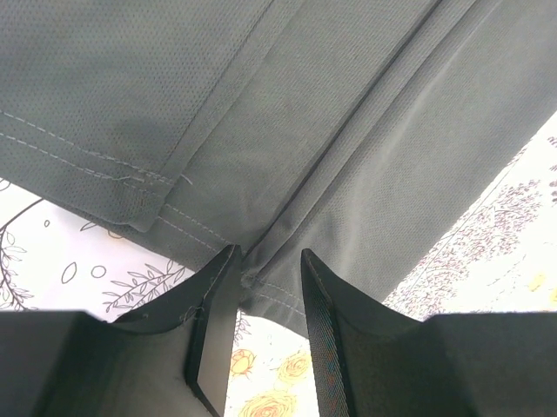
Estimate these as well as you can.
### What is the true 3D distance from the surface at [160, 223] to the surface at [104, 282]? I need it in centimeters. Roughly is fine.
4

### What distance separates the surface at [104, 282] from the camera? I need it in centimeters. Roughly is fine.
15

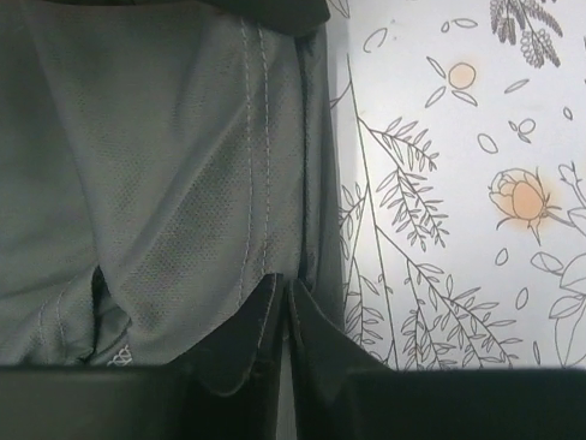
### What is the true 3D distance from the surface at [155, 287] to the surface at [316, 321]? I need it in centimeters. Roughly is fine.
8

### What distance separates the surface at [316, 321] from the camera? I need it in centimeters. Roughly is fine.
10

